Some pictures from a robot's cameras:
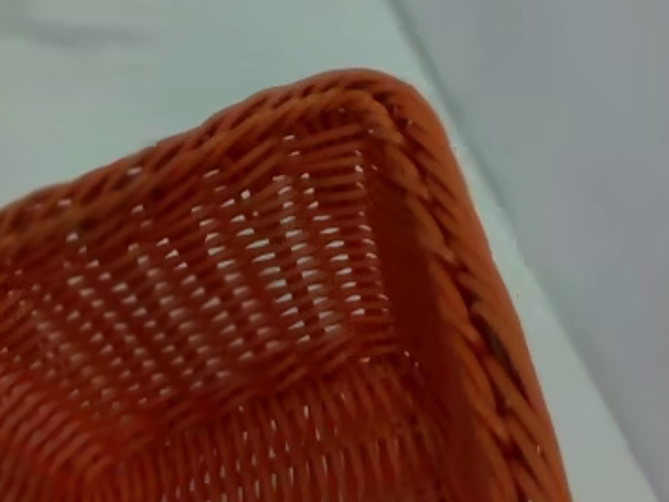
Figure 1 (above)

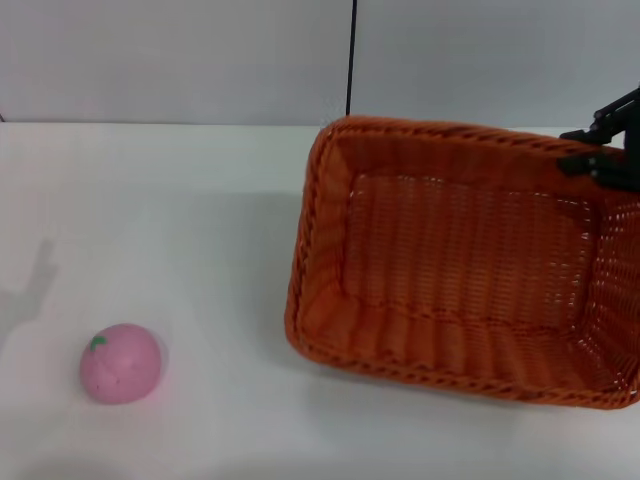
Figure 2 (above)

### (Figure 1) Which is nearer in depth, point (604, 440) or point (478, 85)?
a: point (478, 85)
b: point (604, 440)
b: point (604, 440)

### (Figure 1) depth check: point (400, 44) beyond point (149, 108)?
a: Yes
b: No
a: Yes

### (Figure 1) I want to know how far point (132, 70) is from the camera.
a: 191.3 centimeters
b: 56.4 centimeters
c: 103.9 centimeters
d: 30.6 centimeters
b: 56.4 centimeters

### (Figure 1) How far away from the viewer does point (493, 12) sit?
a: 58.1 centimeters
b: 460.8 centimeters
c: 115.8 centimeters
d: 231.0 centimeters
a: 58.1 centimeters

